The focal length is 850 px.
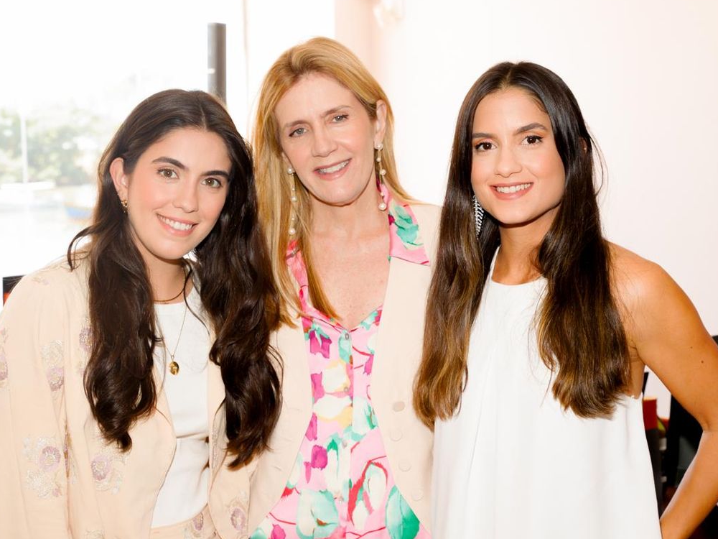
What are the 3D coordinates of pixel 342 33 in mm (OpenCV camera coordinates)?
(-110, -1530, 5555)

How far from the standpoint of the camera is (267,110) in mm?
2228

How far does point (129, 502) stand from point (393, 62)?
420 cm

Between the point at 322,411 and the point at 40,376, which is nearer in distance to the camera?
the point at 40,376

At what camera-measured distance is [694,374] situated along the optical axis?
64.2 inches

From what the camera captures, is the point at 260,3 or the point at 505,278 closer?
the point at 505,278

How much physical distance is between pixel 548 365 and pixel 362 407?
1.63ft

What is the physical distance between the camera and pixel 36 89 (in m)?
5.23

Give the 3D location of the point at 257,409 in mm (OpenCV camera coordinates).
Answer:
(-240, 331, 2008)

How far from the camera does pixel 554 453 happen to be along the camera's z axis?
5.50 ft

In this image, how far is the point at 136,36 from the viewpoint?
566cm

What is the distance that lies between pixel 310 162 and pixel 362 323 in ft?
1.43

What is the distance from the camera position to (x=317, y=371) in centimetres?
205

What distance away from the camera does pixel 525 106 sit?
170 centimetres

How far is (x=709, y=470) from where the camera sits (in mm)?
1683

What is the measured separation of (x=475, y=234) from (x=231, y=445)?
2.46ft

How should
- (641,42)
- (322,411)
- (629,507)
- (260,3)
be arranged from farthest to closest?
(260,3), (641,42), (322,411), (629,507)

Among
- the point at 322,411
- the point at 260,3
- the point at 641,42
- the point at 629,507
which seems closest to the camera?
the point at 629,507

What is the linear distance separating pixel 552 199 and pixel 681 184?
1.95 metres

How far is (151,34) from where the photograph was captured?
5.73 meters

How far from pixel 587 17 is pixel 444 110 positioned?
4.16 ft

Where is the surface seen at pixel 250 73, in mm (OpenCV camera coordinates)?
(-776, -1395, 6084)
